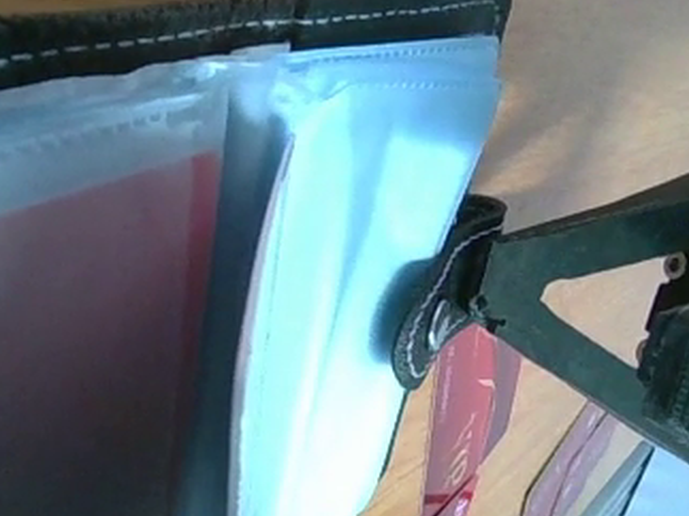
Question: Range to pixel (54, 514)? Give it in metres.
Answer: 0.09

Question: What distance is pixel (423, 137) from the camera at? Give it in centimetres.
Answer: 13

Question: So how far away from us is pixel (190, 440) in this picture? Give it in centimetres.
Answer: 11

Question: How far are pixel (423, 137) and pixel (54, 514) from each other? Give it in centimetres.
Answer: 8

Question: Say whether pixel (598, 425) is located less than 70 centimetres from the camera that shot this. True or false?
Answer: True

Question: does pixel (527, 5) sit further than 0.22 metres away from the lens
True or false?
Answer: False

